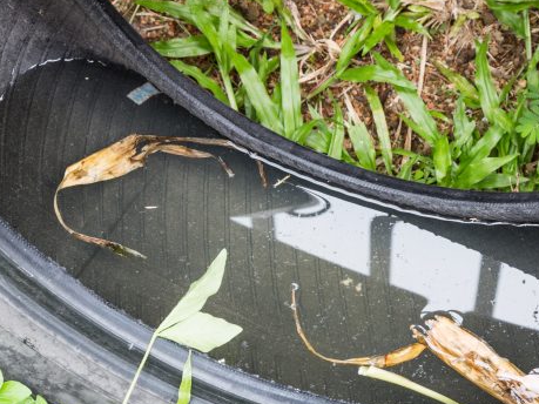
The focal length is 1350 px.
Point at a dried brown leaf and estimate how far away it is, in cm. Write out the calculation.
Location: (123, 166)
Endpoints: (54, 209), (220, 139)
Size in the image = sqrt((220 - 54)**2 + (209 - 139)**2) = 180 px
Real size ~ 11.4 cm
Depth = focal length * real size / size in the image = 1350 * 11.4 / 180 = 85.5 cm
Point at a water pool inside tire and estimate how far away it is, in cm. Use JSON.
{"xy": [305, 248], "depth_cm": 83.6}
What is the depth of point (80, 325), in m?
0.730
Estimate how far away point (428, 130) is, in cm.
92.5
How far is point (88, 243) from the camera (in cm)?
83.2
